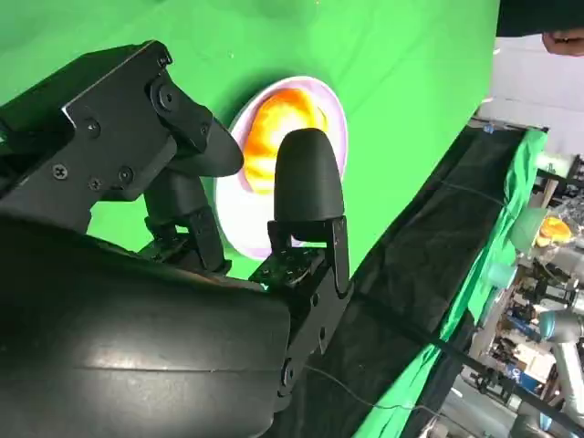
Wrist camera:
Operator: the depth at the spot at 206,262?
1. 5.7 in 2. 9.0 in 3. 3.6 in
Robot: 1
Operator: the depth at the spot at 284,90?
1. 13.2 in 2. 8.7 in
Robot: 1
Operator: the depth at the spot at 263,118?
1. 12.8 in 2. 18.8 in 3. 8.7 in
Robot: 1
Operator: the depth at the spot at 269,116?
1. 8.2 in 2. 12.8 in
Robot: 2
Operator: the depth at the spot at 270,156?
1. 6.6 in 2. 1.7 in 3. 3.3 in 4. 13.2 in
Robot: 4
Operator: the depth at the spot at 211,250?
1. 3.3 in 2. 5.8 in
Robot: 2
